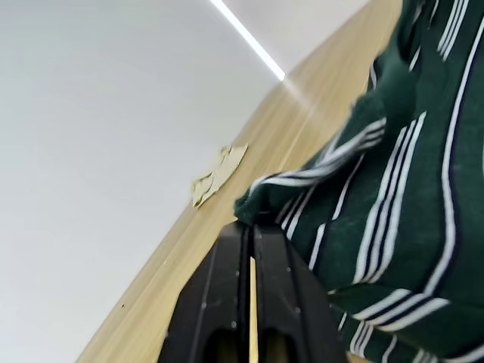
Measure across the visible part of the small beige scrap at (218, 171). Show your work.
Real span ≈ 21.5 cm
Endpoints: (192, 201), (239, 147)
Span in pixels = √((239 − 192)² + (201 − 147)²) = 72 px
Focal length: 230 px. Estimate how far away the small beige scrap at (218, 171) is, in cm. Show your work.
Depth = focal length × real span ÷ span in pixels = 230 × 21.5 ÷ 72 = 68.7 cm
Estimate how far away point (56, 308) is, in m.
0.50
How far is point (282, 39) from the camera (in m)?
0.81
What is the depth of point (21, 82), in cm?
50.9
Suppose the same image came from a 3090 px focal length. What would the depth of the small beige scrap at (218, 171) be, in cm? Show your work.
Depth = focal length × real span ÷ span in pixels = 3090 × 21.5 ÷ 72 = 922.7 cm
